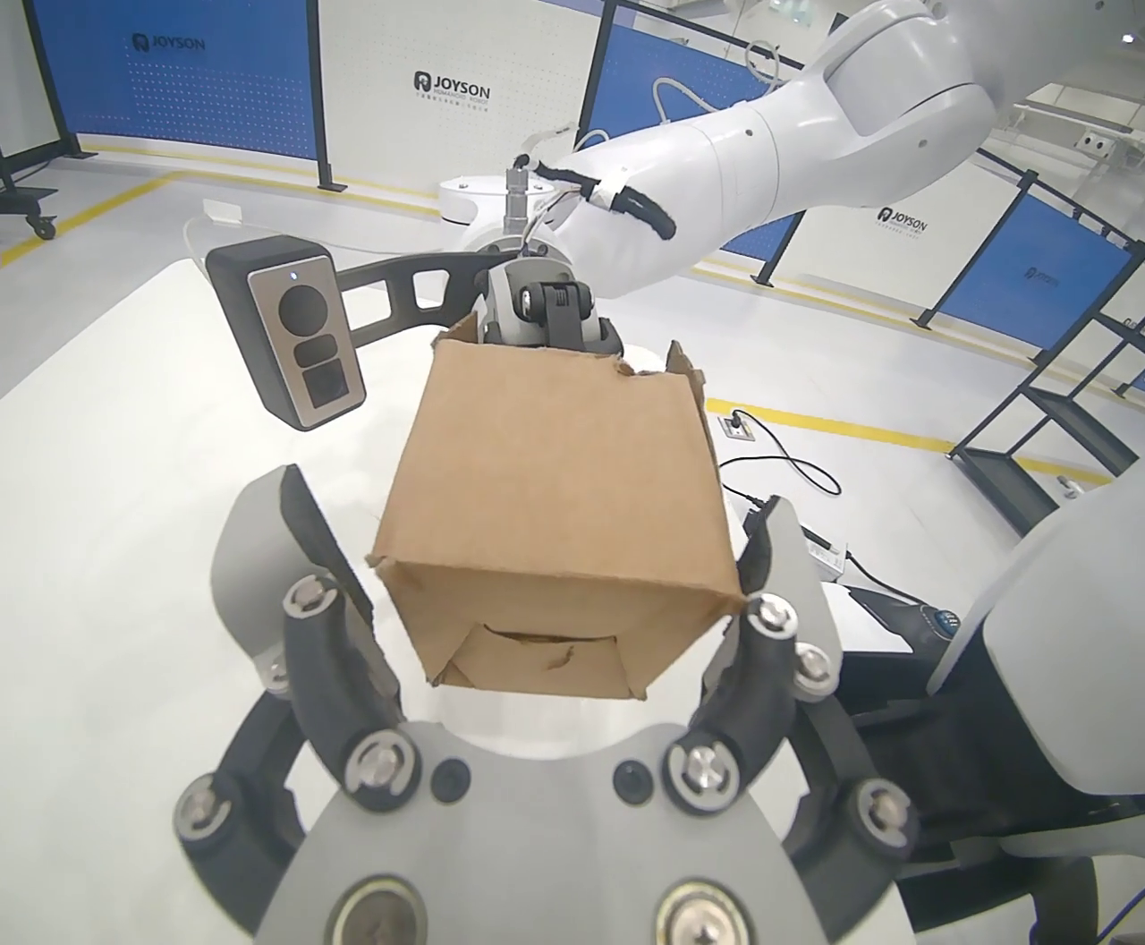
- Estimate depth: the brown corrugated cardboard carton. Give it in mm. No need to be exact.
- The distance from the camera to the brown corrugated cardboard carton is 88 mm.
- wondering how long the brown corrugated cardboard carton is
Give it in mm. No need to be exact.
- Measured end to end, the brown corrugated cardboard carton is approximately 107 mm.
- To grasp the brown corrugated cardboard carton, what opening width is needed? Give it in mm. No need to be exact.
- The span of the brown corrugated cardboard carton from edge to edge is 74 mm.
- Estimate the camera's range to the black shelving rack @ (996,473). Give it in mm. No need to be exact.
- The black shelving rack @ (996,473) has a depth from the camera of 1710 mm.
